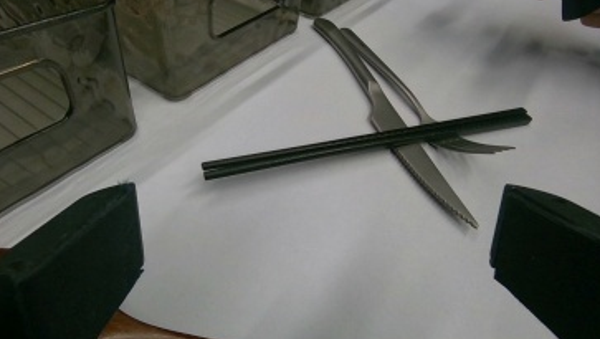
Straight-line distance, point x=159, y=298 to point x=126, y=83 in inches? Tell me briefly.
Answer: Looks like 4.4 inches.
Quick one: point x=367, y=83 or point x=38, y=247, which is farther out from the camera? Tell me briefly.
Answer: Point x=367, y=83.
What depth does the camera see point x=278, y=184 at in inches? Tell me briefly.
Answer: 7.9 inches from the camera.
Say which is more distant from the camera: point x=159, y=298 or point x=311, y=217. Tell me briefly.
Answer: point x=311, y=217
What's the depth to point x=86, y=134 in inches? Tell me briefly.
Answer: Around 7.0 inches.
point x=126, y=83 further than 4 inches from cam
Answer: yes
Distance between point x=311, y=217 and point x=367, y=83 please
[inches] Tell me briefly.
Answer: 5.1 inches
